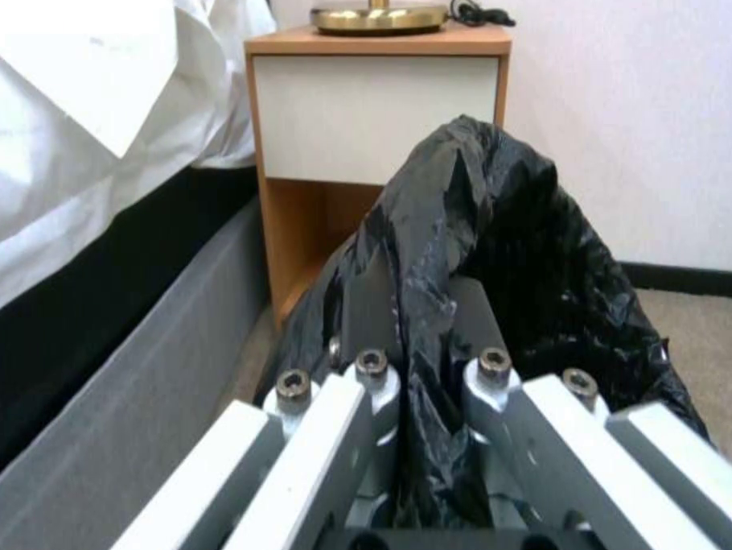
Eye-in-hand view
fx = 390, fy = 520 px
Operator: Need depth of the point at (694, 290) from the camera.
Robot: Approximately 0.897 metres
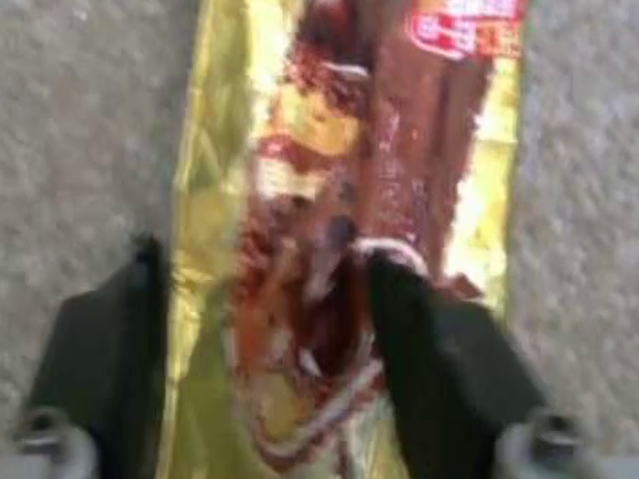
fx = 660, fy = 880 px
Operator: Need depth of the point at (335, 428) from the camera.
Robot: Approximately 0.116 metres
